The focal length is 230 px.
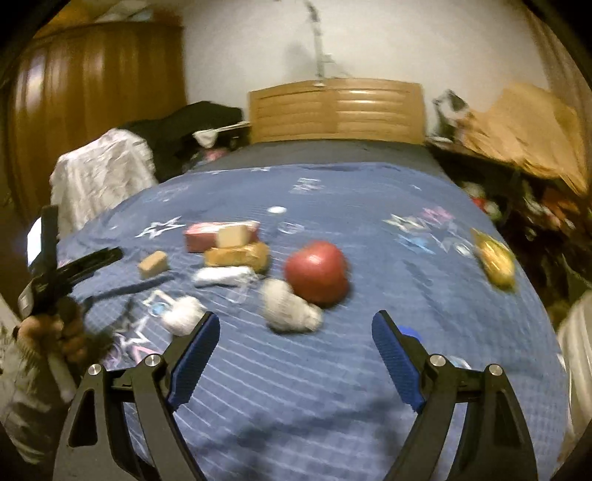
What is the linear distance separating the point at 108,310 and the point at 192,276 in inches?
5.74

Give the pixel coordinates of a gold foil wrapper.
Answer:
(494, 257)

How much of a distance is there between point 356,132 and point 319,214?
1479 millimetres

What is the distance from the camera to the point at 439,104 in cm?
121.6

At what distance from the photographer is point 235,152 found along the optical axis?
157.3 cm

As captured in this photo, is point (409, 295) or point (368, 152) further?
point (368, 152)

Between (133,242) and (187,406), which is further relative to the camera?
(133,242)

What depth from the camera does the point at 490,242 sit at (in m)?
0.26

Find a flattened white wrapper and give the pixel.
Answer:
(222, 275)

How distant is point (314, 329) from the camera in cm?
20.6

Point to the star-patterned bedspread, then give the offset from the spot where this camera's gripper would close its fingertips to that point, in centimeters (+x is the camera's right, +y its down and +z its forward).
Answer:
[369,185], offset (19.8, -21.5, 44.3)

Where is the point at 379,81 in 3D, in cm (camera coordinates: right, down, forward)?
(64.9, -133.0, 131.0)

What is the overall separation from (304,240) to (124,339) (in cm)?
29.7

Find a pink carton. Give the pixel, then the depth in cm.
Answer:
(207, 235), 34.9 cm

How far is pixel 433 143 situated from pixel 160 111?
2.37 meters

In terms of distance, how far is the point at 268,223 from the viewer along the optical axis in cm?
43.9

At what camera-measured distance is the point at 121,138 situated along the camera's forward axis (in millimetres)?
1028

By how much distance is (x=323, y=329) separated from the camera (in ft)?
0.69

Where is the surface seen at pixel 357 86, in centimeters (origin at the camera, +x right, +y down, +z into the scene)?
(48.7, -130.4, 139.1)

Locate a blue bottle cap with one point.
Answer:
(409,330)

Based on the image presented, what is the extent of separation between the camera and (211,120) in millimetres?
1631

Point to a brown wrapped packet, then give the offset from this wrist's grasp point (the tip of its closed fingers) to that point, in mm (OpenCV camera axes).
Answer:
(236, 255), offset (-80, -31, 165)

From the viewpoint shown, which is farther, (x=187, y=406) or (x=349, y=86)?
(x=349, y=86)
